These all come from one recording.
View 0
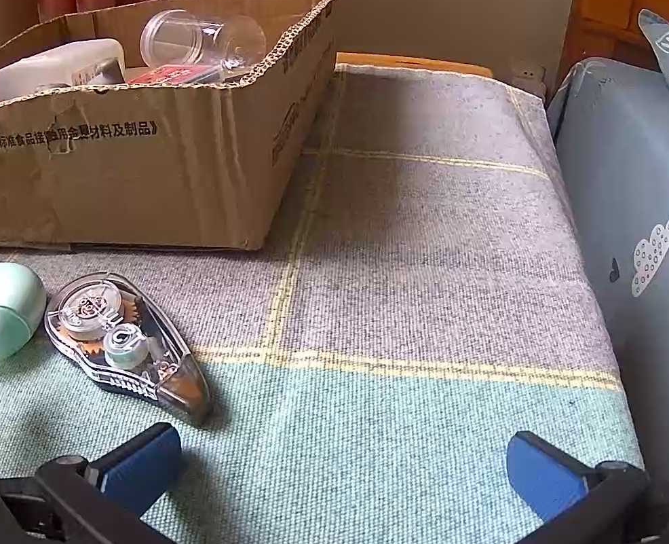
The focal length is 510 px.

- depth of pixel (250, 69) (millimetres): 330
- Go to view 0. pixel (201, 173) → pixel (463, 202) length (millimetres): 136
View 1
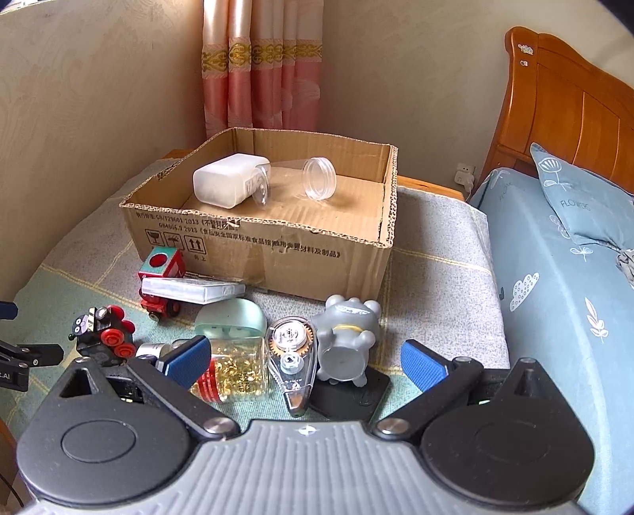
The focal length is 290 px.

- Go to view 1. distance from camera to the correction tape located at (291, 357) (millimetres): 206
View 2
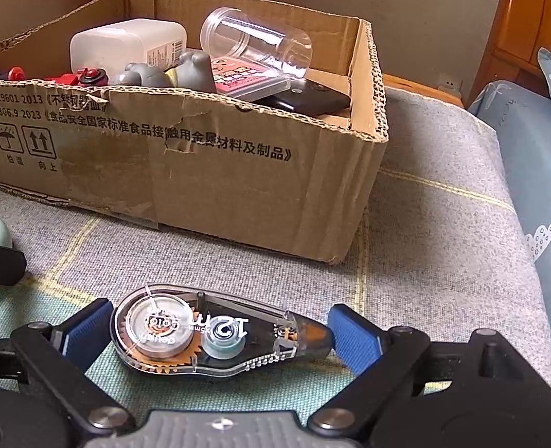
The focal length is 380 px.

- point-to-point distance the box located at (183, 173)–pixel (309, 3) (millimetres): 1108
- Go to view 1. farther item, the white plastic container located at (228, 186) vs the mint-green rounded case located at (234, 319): white plastic container
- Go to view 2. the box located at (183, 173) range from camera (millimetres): 165
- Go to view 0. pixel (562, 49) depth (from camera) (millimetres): 1022
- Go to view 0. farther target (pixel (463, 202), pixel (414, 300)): pixel (463, 202)
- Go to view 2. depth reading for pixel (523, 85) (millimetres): 888
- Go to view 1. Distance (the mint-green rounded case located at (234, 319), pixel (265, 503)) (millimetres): 196
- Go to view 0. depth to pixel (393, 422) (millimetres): 157
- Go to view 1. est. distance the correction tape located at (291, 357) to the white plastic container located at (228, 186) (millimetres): 203
